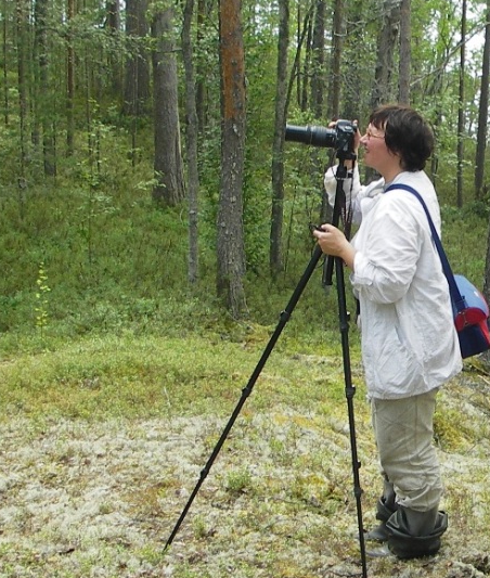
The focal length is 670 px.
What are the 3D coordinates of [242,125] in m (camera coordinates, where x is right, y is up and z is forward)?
(-0.04, 2.52, 10.19)

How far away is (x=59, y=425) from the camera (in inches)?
225

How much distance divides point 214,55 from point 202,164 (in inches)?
86.9

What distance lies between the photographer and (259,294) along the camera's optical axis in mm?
12924

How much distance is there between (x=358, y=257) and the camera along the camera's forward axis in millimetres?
3127

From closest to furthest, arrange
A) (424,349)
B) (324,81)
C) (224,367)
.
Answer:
1. (424,349)
2. (224,367)
3. (324,81)

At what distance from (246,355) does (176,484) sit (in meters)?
4.24

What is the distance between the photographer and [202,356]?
26.6 ft

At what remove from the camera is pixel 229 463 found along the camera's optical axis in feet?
16.2

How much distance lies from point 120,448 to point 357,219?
2690 mm

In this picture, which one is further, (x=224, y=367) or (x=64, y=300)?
(x=64, y=300)

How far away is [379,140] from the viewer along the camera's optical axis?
3.31m

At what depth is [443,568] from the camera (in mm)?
3488

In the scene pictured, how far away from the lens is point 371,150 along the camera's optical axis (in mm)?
3353

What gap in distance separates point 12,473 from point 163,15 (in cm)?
1319

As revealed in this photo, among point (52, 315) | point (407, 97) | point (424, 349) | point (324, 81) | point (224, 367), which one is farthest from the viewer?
point (324, 81)

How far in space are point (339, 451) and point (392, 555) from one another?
66.4 inches

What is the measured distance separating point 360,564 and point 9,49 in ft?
72.8

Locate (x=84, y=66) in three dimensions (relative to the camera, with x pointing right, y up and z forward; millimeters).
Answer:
(-6027, 8323, 24822)

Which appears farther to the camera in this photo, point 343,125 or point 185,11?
point 185,11

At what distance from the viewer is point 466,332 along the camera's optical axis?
3.40m

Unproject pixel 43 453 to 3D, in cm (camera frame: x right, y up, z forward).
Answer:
(-154, -126, 514)

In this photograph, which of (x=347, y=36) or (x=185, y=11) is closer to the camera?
(x=185, y=11)
